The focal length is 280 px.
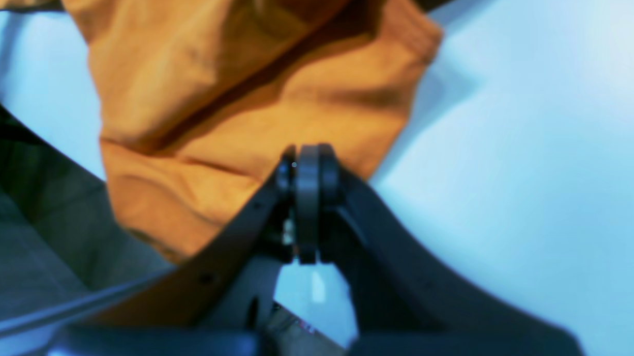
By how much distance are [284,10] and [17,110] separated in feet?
1.022

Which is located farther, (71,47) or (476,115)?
(71,47)

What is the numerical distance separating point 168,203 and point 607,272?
0.666ft

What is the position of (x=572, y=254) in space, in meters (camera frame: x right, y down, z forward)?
(0.090, 0.027, 0.100)

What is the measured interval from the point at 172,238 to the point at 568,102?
19.7 cm

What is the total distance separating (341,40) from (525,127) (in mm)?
87

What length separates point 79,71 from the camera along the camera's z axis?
22.5cm

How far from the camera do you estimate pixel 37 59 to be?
0.833 ft

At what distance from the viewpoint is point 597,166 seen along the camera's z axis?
9.7 centimetres

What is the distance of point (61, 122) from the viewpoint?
0.773 feet

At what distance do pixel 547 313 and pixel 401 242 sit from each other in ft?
0.264

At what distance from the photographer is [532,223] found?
10.5 centimetres

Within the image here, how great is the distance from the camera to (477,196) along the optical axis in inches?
4.42

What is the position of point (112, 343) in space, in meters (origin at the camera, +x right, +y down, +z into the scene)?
(-0.027, 0.022, 0.036)

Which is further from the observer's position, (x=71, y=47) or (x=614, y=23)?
(x=71, y=47)

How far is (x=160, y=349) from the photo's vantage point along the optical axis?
0.035m

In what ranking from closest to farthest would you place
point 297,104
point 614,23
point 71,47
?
1. point 614,23
2. point 297,104
3. point 71,47

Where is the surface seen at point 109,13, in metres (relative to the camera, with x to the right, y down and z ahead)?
(-0.137, -0.109, 0.185)

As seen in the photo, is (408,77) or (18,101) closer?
(408,77)

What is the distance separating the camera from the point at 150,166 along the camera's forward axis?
17.1 cm

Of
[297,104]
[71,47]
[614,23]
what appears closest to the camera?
[614,23]

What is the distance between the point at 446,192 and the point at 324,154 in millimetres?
57

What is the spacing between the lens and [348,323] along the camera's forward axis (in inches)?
5.06
